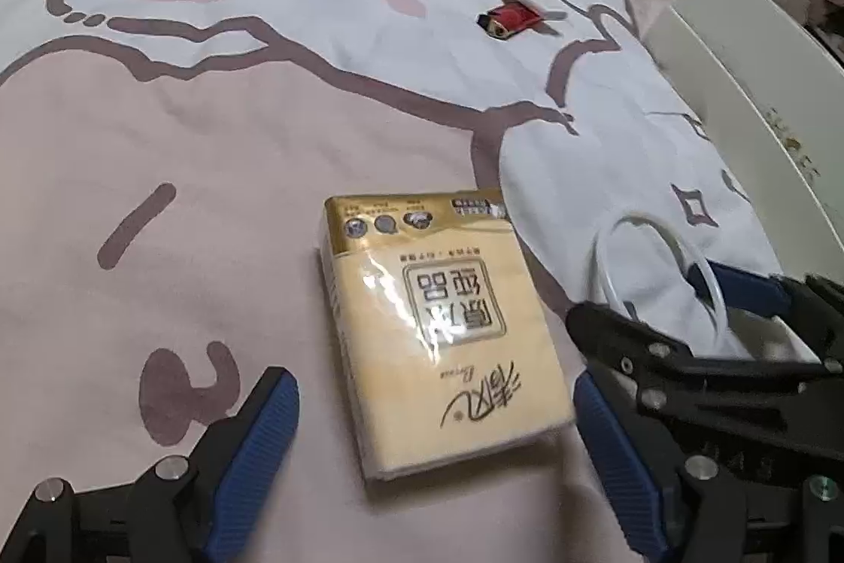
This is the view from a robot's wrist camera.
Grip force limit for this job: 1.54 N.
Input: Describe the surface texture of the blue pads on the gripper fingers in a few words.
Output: Fine parallel ridges
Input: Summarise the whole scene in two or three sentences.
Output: A yellow and gold packet with Chinese writing lies on a pink and white cloth printed with brown cartoon-like lines. Black gripper fingers with blue pads reach in from the bottom and right, near a white loop. A small red object sits at the top, and a pale ledge or panel runs along the right side.
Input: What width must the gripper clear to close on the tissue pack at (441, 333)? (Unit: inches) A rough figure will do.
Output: 2 inches
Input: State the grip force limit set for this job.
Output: The grip force limit for this job is 1.54 N.
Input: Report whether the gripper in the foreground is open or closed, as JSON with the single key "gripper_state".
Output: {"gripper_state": "open"}
